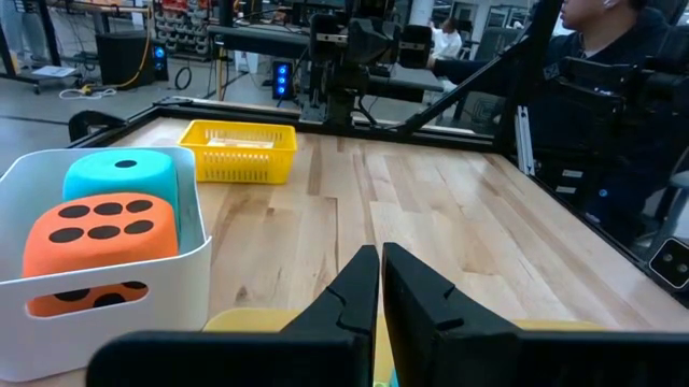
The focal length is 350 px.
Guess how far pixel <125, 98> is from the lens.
The camera is 144.9 inches from pixel <125, 98>.
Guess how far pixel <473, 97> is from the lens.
The camera is 31.7 inches from pixel <473, 97>.
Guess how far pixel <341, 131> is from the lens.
The camera is 28.8 inches from pixel <341, 131>.
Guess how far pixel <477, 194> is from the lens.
The camera is 21.8 inches from pixel <477, 194>.
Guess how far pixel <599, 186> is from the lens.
The camera is 31.0 inches from pixel <599, 186>.
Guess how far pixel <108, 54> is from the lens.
The camera is 141.8 inches from pixel <108, 54>.
